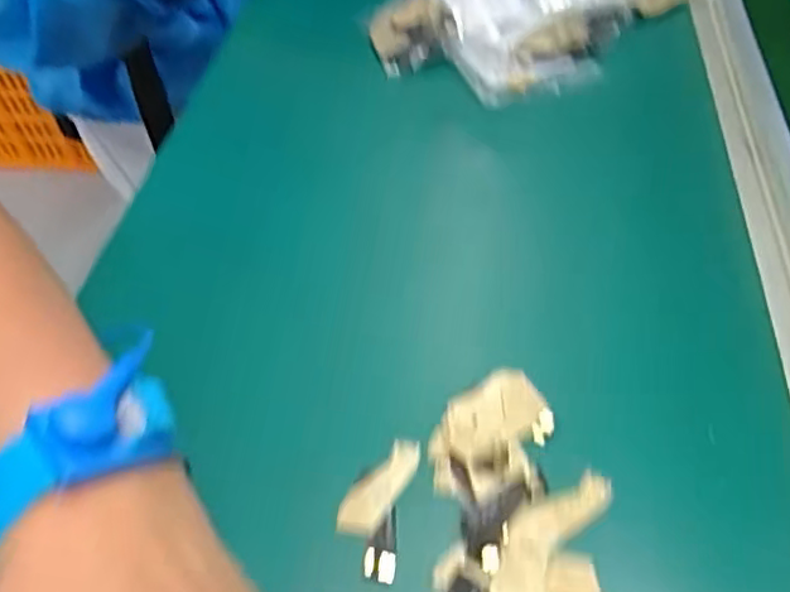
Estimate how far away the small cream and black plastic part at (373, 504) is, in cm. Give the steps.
Opposite edges: (398, 440), (367, 580)
Real span ≈ 5.1 cm
Span in pixels = √((398 − 367)² + (580 − 440)²) = 143 px
Focal length ≈ 730 px
Distance from the camera = focal length × real span / span in pixels = 730 × 5.1 / 143 = 26.0 cm
